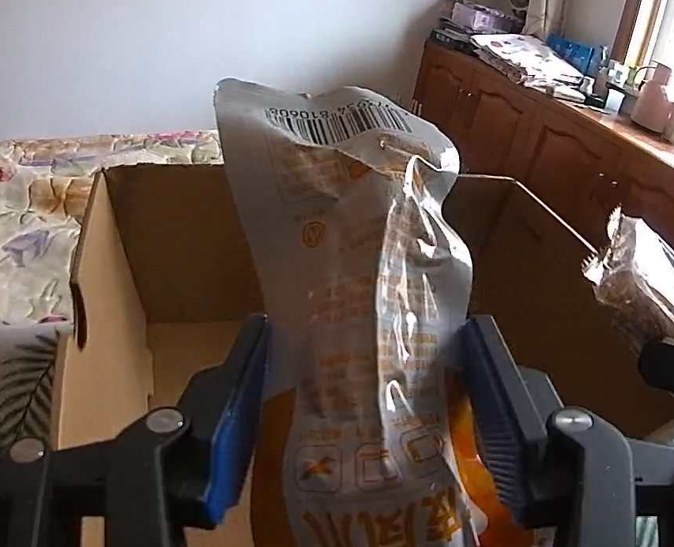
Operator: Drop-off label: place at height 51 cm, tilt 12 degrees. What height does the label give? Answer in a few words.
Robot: 51 cm
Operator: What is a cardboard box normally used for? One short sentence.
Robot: It is used for storing or carrying things.
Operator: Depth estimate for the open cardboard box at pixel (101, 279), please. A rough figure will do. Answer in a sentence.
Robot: The open cardboard box at pixel (101, 279) has a depth from the camera of 23 cm.
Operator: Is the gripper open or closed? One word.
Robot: Open
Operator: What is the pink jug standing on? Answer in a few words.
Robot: On the wooden cabinet
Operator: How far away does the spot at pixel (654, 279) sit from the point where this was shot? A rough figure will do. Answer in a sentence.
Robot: The camera is separated from the spot at pixel (654, 279) by 14 cm.
